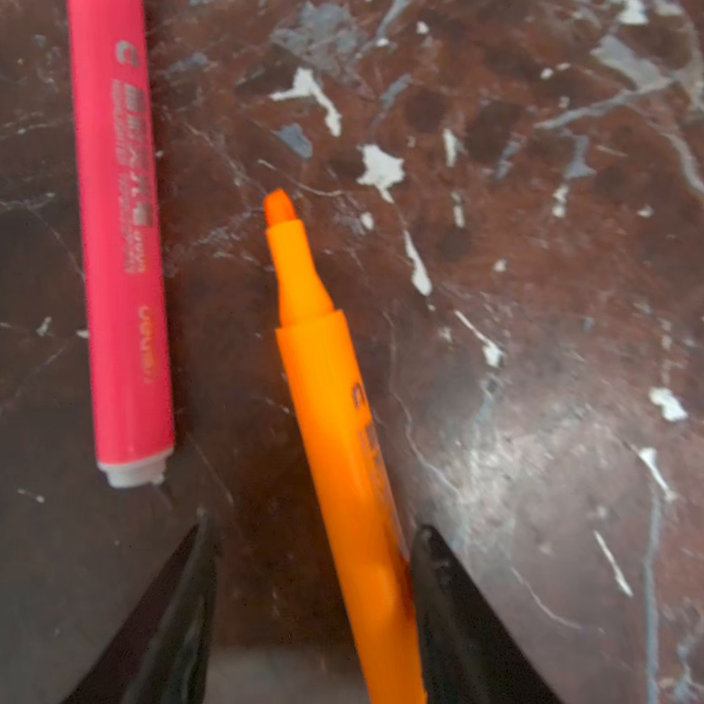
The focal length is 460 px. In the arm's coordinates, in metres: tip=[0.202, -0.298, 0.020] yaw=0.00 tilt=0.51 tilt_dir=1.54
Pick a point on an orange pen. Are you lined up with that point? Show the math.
Orange pen: pixel (317, 351)
Spot straight below the gripper: (312, 529)
Gap right in the image ≈ 0.001 m
Gap up in the image ≈ 0.039 m
Image right, in the arm's axes = (cos(yaw), sin(yaw)) = (cos(0.00), sin(0.00)) = (1.000, 0.000)
Image up, in the arm's axes = (-sin(yaw), cos(yaw)) = (0.000, 1.000)
Move = gap right × image right + gap up × image up = 0.001 × (1.000, 0.000) + 0.039 × (0.000, 1.000) = (0.001, 0.039) m
Goal = tip + move = (0.202, -0.298) + (0.001, 0.039) = (0.203, -0.259) m
Length of the move = √(0.001² + 0.039²) = 0.039 m
Lined up (within 0.02 m)? 0.039 ≥ 0.02, so no
